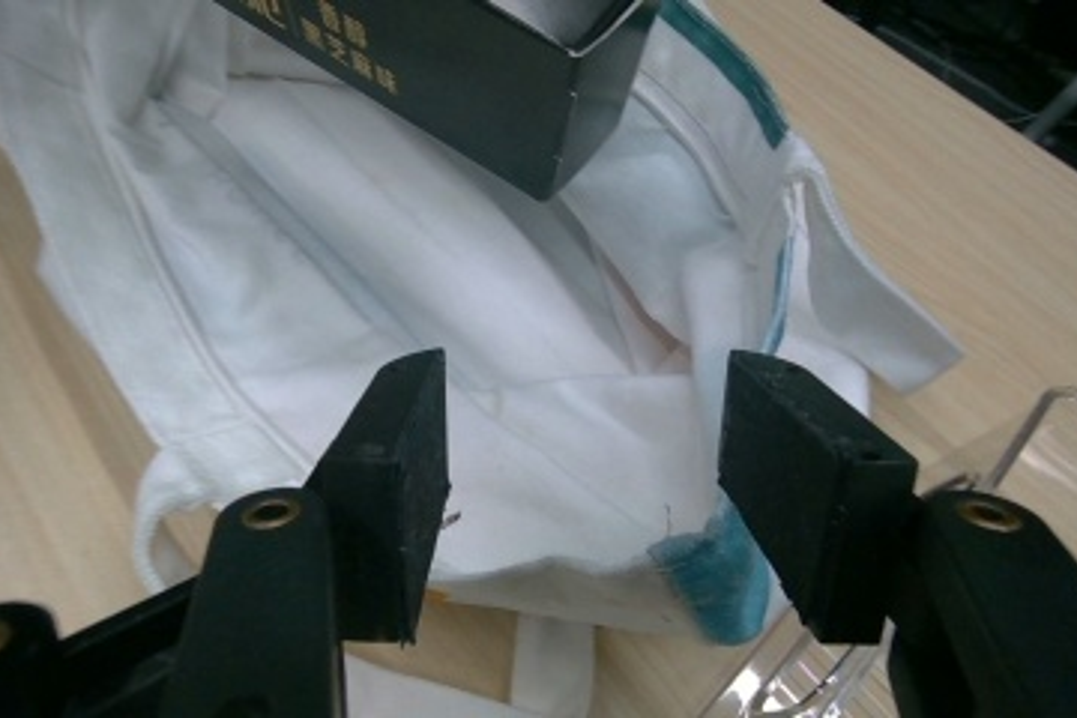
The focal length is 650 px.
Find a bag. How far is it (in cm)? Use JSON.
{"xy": [285, 246], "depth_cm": 23.3}
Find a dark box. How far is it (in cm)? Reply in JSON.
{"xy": [504, 73], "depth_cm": 14.4}
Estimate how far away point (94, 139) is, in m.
0.229
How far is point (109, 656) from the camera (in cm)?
6.3
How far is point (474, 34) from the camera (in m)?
0.140
